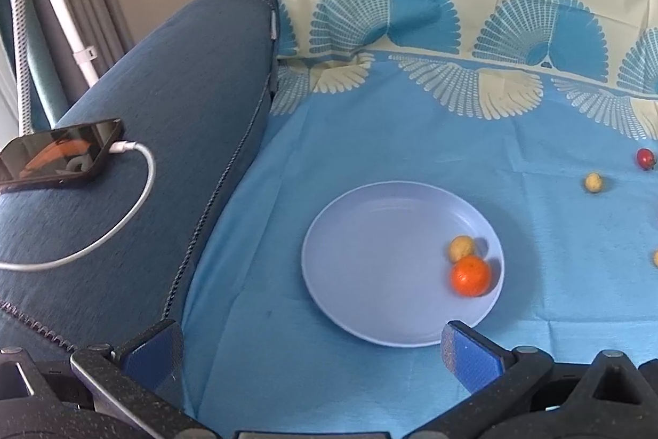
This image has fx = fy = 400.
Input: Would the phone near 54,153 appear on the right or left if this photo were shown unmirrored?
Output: Left
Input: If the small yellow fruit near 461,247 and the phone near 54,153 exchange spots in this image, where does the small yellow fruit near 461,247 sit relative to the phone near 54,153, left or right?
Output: Left
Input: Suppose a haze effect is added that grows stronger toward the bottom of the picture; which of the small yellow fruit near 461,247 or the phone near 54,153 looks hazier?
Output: The small yellow fruit
